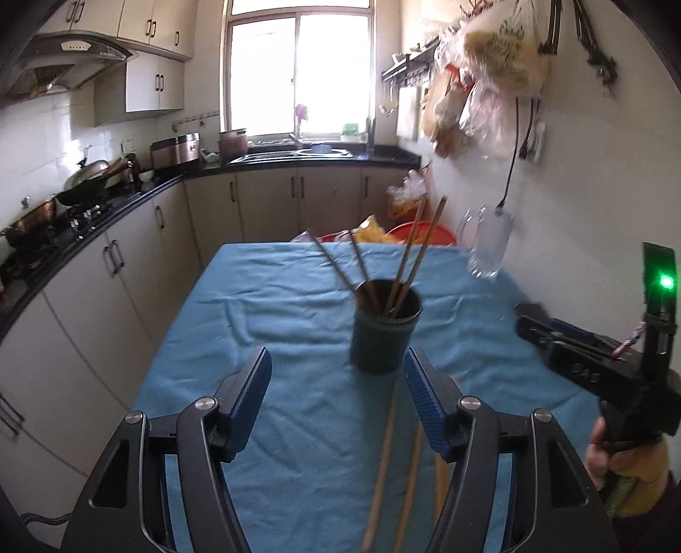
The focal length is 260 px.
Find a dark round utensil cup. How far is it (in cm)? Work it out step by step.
Position in the image: (379, 344)
Edges: (354, 325), (411, 333)
Size in pixels = √((411 − 354)² + (333 − 325)²) = 58 px
Physical size ≈ 6.7 cm
Distance from the camera = focal length × physical size ÷ size in pixels = 260 × 6.7 ÷ 58 = 30.0 cm
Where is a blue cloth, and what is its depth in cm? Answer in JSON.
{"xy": [301, 480], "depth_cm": 20.7}
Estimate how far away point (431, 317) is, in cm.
41.9
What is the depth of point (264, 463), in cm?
21.9
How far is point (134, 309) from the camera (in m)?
0.92
